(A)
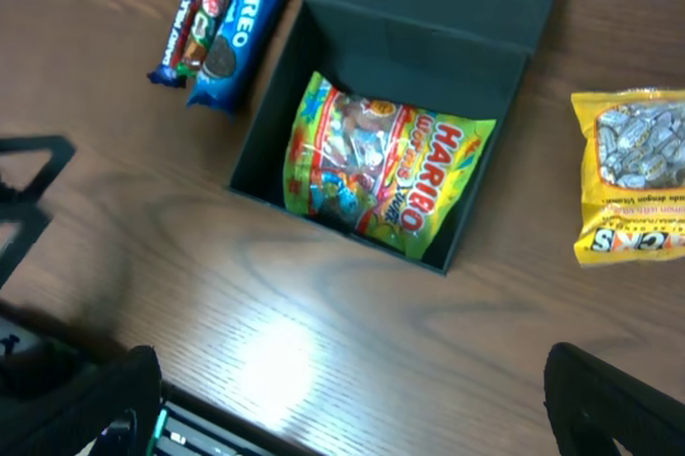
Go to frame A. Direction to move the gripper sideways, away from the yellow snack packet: left.
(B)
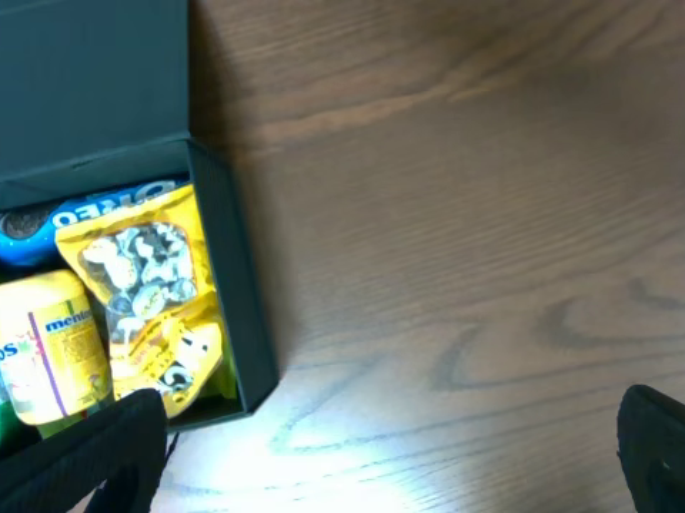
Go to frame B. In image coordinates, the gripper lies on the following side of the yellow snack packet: right.
